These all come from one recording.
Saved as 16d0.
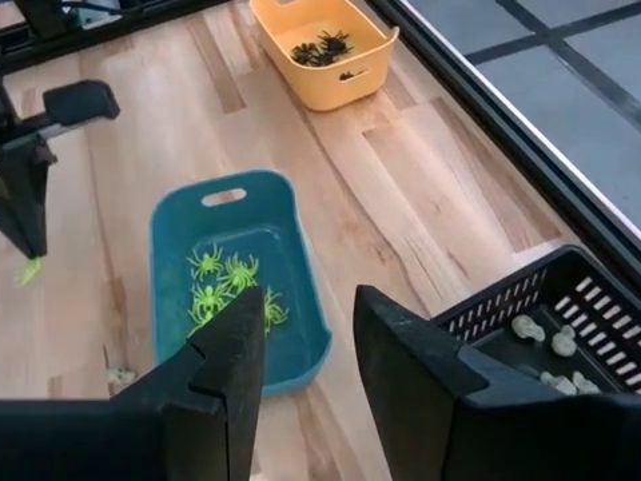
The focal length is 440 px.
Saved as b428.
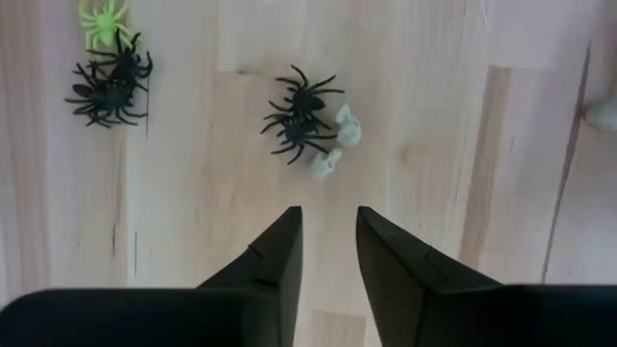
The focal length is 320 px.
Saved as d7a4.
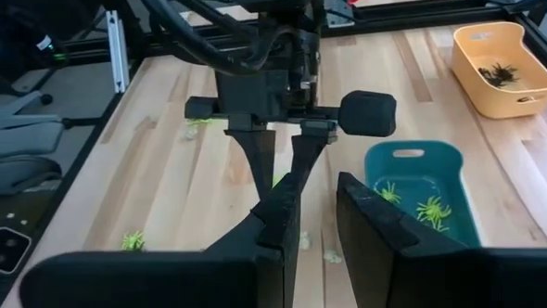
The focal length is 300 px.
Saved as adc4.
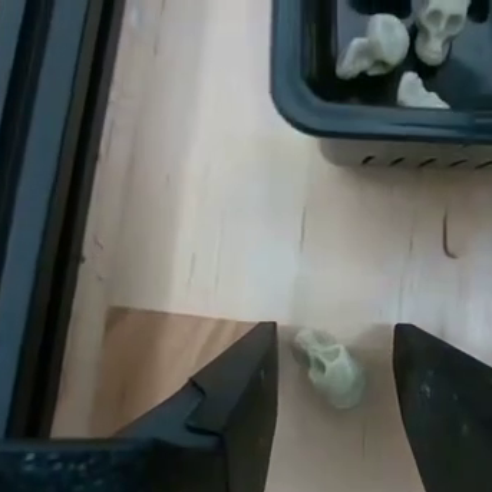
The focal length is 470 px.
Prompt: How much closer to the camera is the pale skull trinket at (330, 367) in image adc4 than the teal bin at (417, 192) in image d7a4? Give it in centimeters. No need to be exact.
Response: 24 cm.

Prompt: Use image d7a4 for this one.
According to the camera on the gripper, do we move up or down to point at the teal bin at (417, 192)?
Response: Down.

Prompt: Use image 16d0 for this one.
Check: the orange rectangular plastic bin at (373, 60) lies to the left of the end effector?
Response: Nope.

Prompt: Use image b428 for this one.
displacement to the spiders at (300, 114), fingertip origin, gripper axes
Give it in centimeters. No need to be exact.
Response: Left by 1 cm; up by 3 cm; forward by 6 cm.

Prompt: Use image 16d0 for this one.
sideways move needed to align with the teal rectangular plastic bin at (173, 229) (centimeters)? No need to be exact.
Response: Left by 9 cm.

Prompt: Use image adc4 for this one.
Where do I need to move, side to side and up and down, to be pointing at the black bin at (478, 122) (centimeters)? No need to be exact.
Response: Right by 2 cm; up by 5 cm.

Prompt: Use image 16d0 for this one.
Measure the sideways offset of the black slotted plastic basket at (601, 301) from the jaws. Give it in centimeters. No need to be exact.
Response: Right by 18 cm.

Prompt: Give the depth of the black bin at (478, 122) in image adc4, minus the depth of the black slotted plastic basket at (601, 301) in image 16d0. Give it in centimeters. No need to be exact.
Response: -19 cm.

